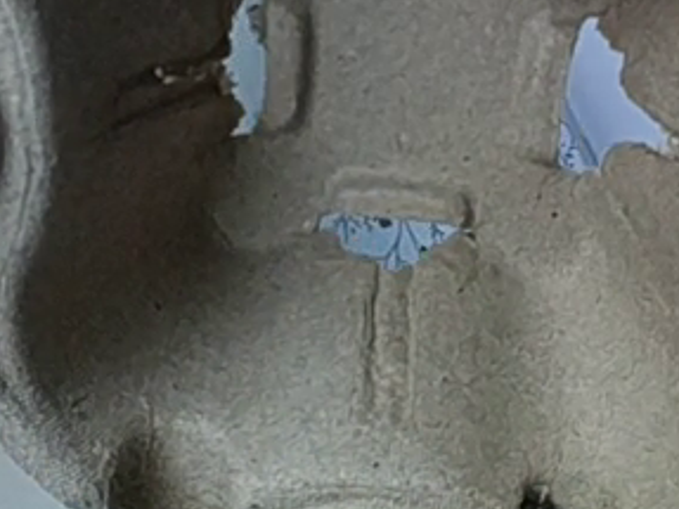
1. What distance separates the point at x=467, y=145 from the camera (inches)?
4.2
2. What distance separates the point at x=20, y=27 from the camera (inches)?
2.6
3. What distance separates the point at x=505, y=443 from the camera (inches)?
3.7
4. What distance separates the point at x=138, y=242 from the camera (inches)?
3.7
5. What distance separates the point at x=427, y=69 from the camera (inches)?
4.0
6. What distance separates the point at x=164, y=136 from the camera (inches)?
3.7
